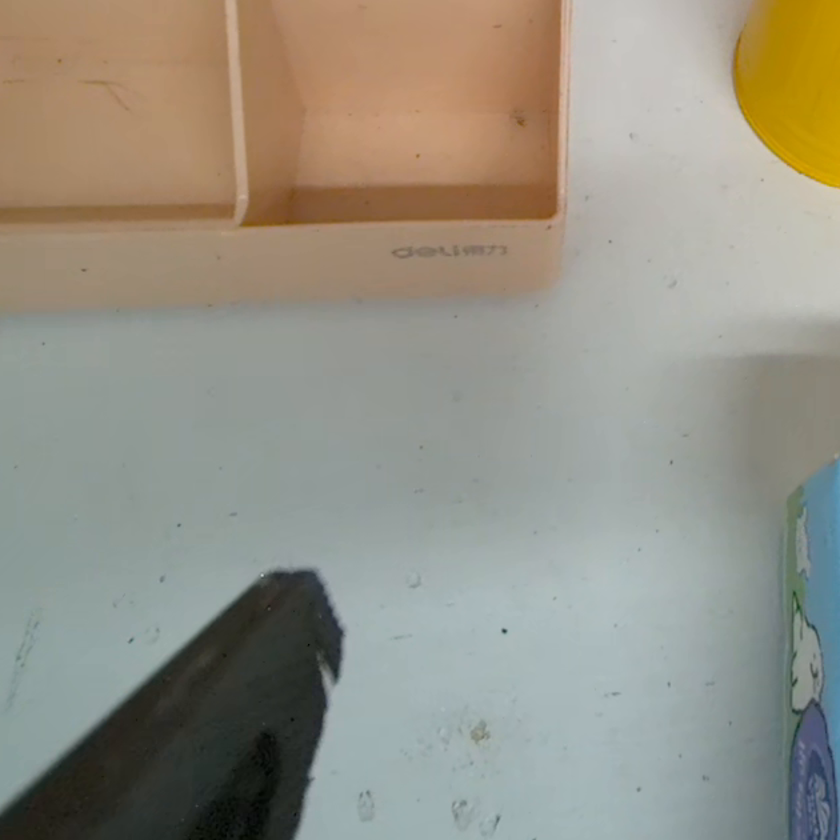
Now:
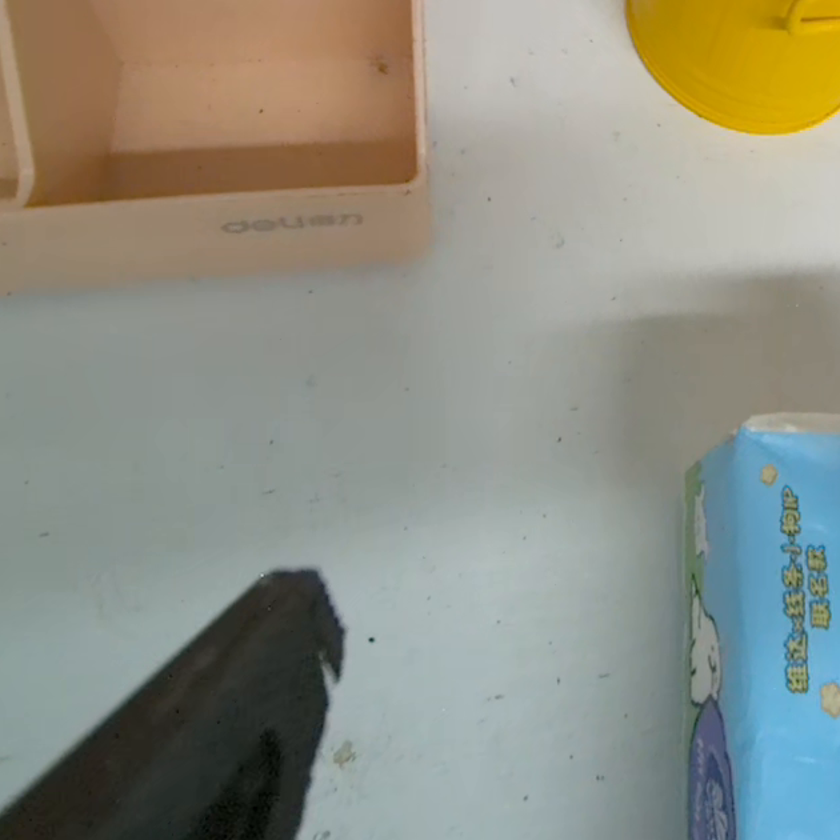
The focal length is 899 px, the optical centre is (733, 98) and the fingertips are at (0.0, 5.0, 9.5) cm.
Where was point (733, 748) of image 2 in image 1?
[836, 741]
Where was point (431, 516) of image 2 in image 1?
[558, 523]
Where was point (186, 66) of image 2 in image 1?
[357, 114]
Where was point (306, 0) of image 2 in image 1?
[463, 60]
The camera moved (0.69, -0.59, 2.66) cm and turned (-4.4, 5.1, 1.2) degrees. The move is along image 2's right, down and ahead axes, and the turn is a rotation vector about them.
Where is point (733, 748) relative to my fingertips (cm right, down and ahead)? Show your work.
In image 1: (836, 741)
Lens distortion: small
Corrected for the turn = (836, 741) rotated by (4.4, -5.1, -1.2) degrees = (764, 637)
Parallax in y = 637 - 748 = -111 px
Pixels from centre = 637 - 98 = 539 px
Depth = (focal length * move down - pixels from centre * move ahead) / parallax = (899 * (-0.59) - 539 * 2.66) / (-111) = (-530.41 - 1433.74) / (-111) = -1964.15 / (-111) = 17.7 cm
Right of the camera ~ 0.0 cm
Down from the camera ~ 12.0 cm
Offset = (right, down, depth) - fingertips = (0.0, 12.0, 17.7) - (0.0, 5.0, 9.5) = (0.0, 7.0, 8.2) cm
Is that point where the fingertips would close? no
